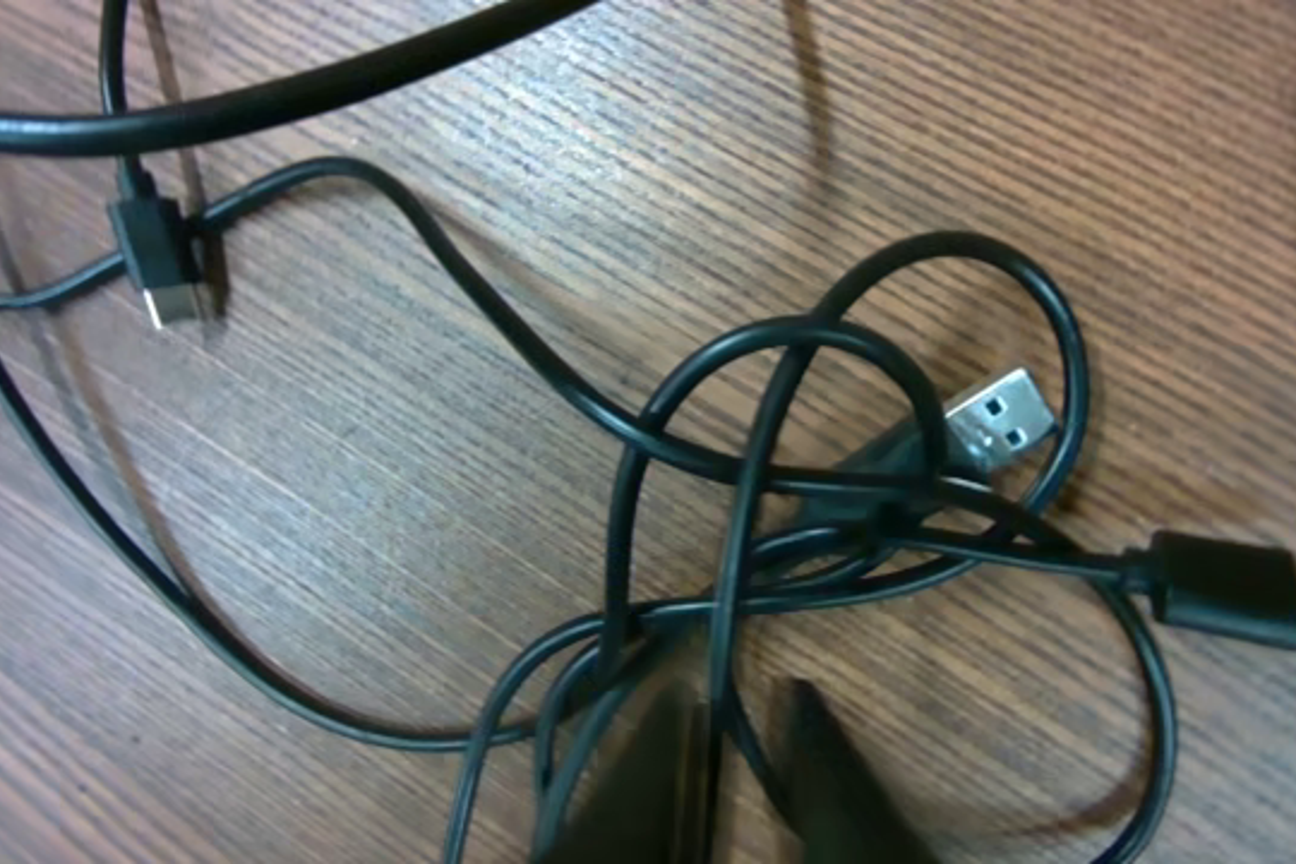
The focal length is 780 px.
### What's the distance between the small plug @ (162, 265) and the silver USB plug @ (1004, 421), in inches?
approx 5.8 inches

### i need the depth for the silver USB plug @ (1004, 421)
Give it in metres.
Roughly 0.113 metres from the viewpoint.

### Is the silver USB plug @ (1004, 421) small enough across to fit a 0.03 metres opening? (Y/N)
Y

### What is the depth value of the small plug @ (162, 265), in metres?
The depth is 0.139 metres.

